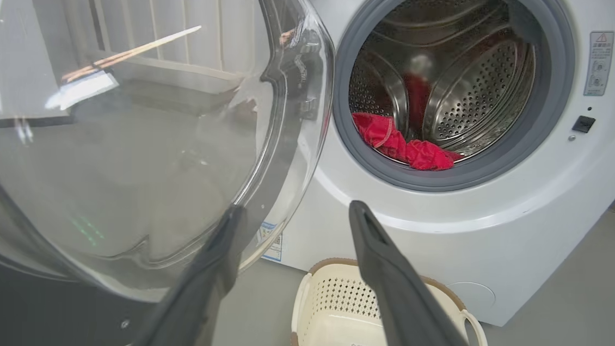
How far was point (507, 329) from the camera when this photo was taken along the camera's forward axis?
0.56 meters

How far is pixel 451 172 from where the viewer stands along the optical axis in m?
0.45

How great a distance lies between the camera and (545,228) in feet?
1.37

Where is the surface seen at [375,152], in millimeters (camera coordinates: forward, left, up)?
(481, -123, 37)

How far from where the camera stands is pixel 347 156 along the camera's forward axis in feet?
1.53

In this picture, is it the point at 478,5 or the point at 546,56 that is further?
the point at 478,5

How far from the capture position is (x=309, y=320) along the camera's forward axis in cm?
51.5

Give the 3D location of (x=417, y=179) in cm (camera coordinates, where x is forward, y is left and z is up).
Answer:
(45.4, -18.6, -1.2)

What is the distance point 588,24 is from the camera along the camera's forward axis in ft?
0.97

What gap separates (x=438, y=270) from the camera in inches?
20.28

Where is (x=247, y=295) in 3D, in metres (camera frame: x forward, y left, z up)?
(0.576, 0.129, -0.262)

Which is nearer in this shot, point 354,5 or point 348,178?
point 354,5

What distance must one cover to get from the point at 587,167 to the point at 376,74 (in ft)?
1.48

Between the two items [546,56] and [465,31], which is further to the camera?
[465,31]

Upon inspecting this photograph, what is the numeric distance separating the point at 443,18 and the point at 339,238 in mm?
506

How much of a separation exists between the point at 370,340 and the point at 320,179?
12.81 inches

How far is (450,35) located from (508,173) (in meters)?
0.34

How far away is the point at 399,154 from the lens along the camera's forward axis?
1.675 ft

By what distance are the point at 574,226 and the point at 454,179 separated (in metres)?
0.19

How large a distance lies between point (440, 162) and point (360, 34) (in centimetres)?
26.4

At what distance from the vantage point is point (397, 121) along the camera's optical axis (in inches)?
27.95
